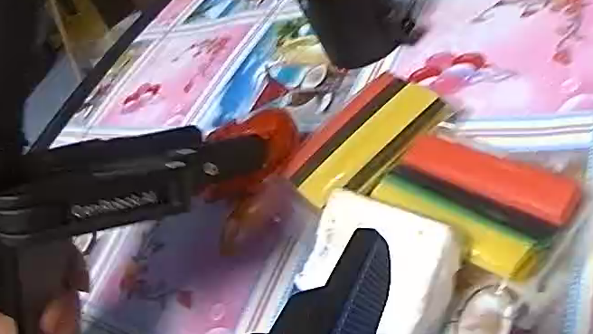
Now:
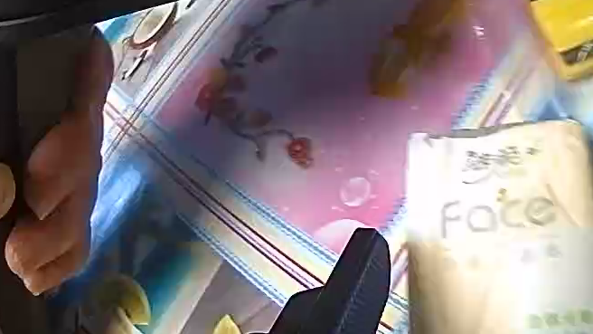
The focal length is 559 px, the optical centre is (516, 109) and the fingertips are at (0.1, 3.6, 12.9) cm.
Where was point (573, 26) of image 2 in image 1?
[322, 191]
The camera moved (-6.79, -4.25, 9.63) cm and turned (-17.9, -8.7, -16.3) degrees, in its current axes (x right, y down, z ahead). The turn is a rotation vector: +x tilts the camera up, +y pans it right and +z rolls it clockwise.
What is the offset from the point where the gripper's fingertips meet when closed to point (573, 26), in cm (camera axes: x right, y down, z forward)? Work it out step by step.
Same point in image 1: (322, 191)
Lens distortion: too large to triangulate
Estimated depth ≈ 16.0 cm
Right of the camera = (x - centre x) × depth / focal length = (573 - 516) × 16.0 / 559 = 1.6 cm
Down from the camera = (y - centre y) × depth / focal length = (26 - 109) × 16.0 / 559 = -2.4 cm
Offset = (right, down, depth) - fingertips = (1.6, -2.4, 16.0) - (0.1, 3.6, 12.9) = (1.5, -6.0, 3.1) cm
Is that point where the fingertips would close? no
